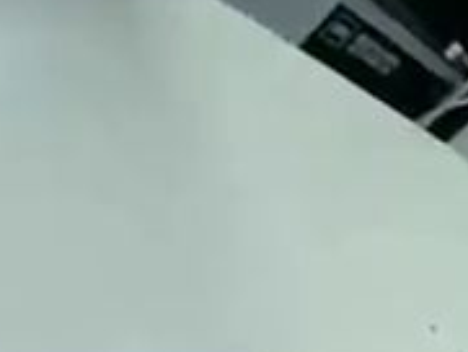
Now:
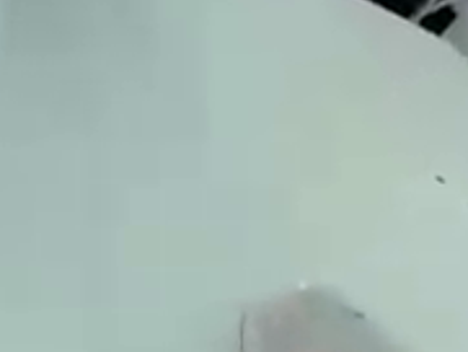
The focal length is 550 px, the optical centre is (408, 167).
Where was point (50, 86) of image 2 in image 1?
[110, 225]
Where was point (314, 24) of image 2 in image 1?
[342, 146]
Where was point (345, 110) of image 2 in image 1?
[358, 250]
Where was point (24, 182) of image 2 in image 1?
[90, 328]
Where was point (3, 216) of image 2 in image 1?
out of view
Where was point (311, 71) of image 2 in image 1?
[334, 206]
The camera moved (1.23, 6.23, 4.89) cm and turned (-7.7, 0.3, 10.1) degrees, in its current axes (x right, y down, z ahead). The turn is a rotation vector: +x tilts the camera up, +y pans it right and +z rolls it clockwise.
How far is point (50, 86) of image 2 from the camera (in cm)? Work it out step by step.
In image 1: (110, 225)
Lens distortion: too large to triangulate
Depth by eye ≈ 21.9 cm
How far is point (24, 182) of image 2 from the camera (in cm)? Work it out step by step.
In image 1: (90, 328)
Lens distortion: too large to triangulate
Depth by eye ≈ 16.9 cm
